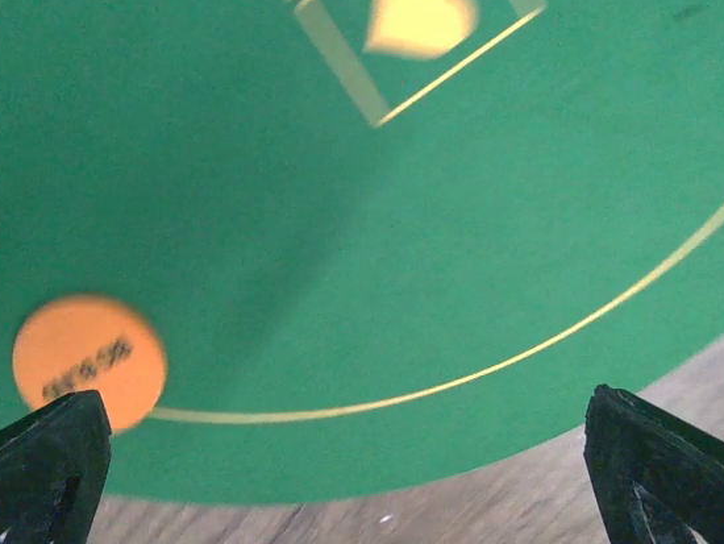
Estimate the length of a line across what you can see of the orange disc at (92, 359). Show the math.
Actual span: about 4.9 cm
Opposite edges: (17, 338), (164, 379)
Span in the image = sqrt((164 - 17)^2 + (379 - 338)^2) = 153 px
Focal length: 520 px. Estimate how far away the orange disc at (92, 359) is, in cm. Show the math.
Depth = focal length * actual span / span in the image = 520 * 4.9 / 153 = 16.7 cm
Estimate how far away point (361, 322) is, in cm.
17.3
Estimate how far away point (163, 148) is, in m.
0.157
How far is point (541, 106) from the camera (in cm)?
15.9
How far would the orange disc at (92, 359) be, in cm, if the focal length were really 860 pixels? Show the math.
Depth = focal length * actual span / span in the image = 860 * 4.9 / 153 = 27.5 cm
